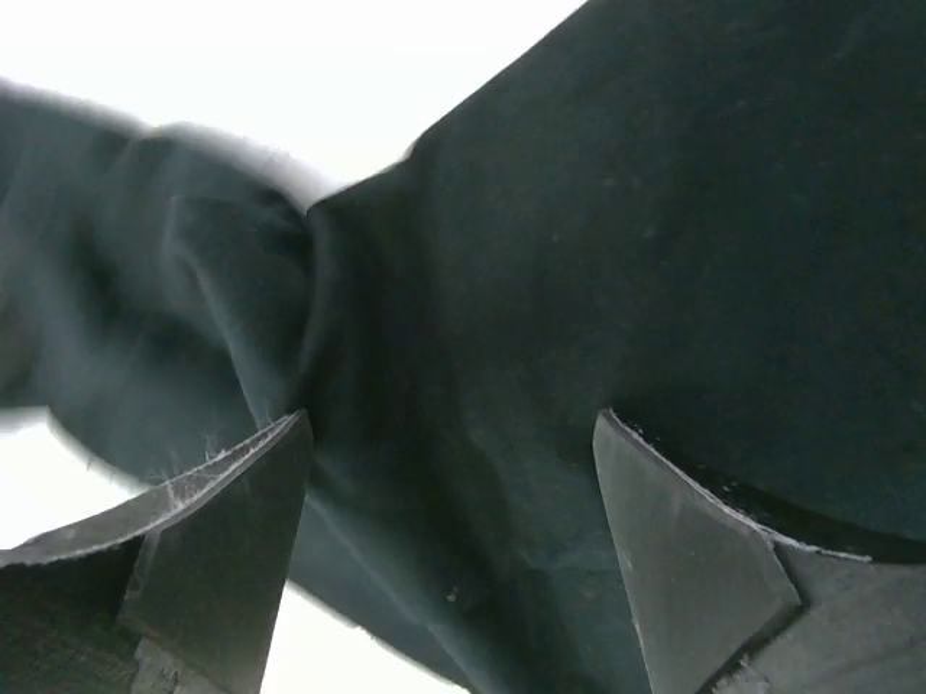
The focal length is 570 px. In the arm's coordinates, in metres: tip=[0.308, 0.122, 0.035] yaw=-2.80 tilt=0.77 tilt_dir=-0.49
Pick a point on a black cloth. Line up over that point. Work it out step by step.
Black cloth: at (651, 217)
Where the gripper would land: (483, 406)
Gap right in the picture ≈ 0.041 m
Gap up in the picture ≈ 0.055 m
Picture right, in the arm's axes = (cos(yaw), sin(yaw)) = (cos(-2.80), sin(-2.80)) = (-0.942, -0.335)
Picture up, in the arm's axes = (-sin(yaw), cos(yaw)) = (0.335, -0.942)
Move = gap right × picture right + gap up × picture up = 0.041 × (-0.942, -0.335) + 0.055 × (0.335, -0.942) = (-0.020, -0.066) m
New position = tip + move = (0.308, 0.122) + (-0.020, -0.066) = (0.288, 0.056) m
Length of the move = √((-0.020)² + (-0.066)²) = 0.069 m
Lined up before moving (within 0.02 m)? 0.069 ≥ 0.02, so no
